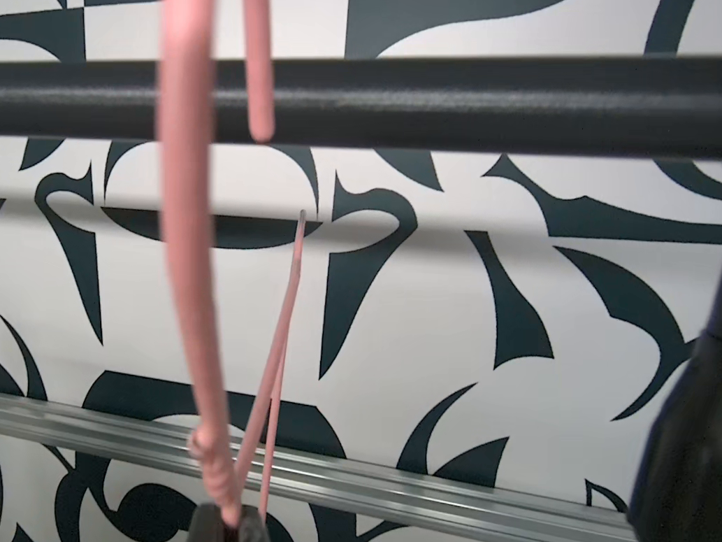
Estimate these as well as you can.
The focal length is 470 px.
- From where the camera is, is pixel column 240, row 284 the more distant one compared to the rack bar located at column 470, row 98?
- yes
